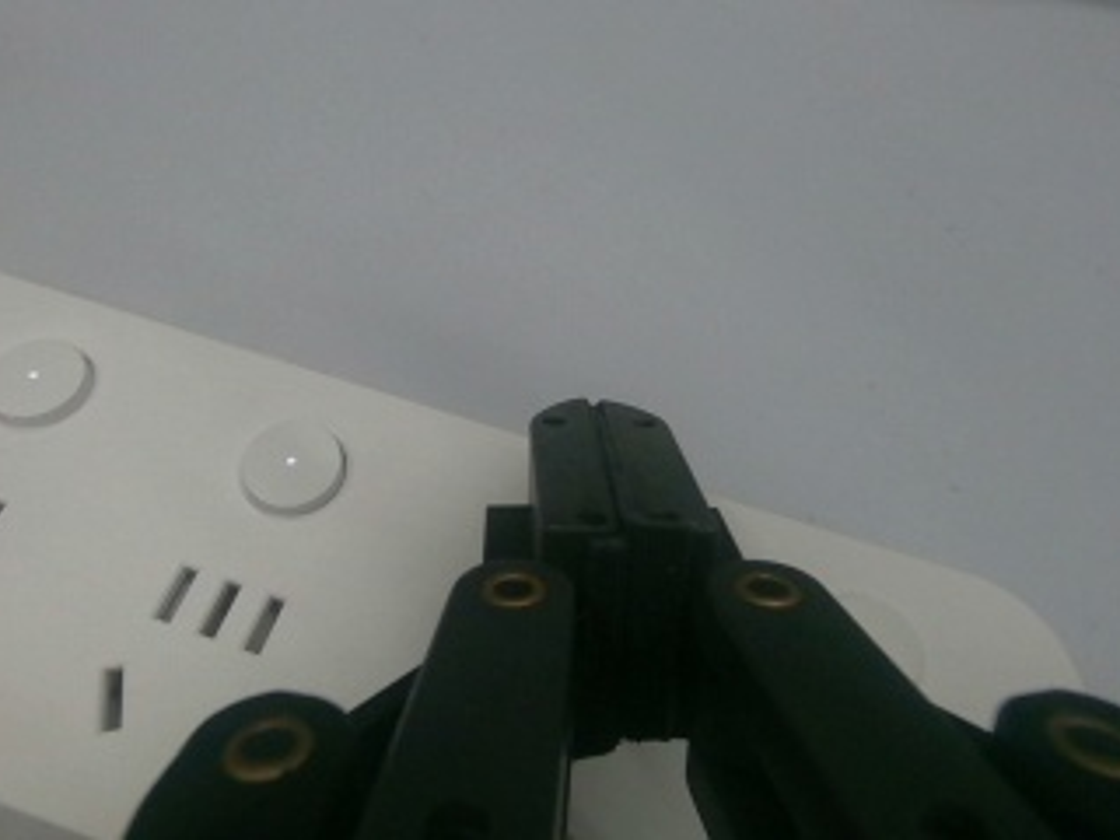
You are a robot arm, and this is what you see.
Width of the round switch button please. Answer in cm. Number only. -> 1.4
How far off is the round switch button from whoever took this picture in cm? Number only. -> 11.0
